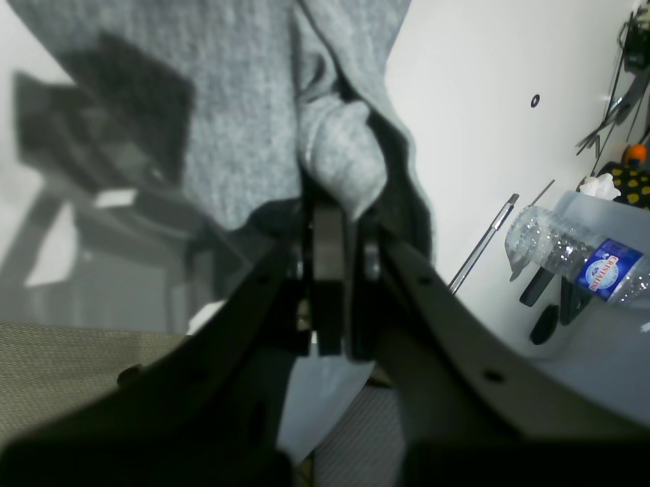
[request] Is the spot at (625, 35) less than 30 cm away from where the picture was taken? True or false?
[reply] false
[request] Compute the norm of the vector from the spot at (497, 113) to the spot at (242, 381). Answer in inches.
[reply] Around 14.2 in.
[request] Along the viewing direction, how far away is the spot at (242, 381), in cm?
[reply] Somewhere near 6.2 cm.
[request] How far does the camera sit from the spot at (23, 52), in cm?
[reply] 13.1 cm, roughly.
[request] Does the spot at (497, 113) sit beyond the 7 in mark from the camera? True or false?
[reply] true
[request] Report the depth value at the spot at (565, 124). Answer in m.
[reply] That's 0.441 m.
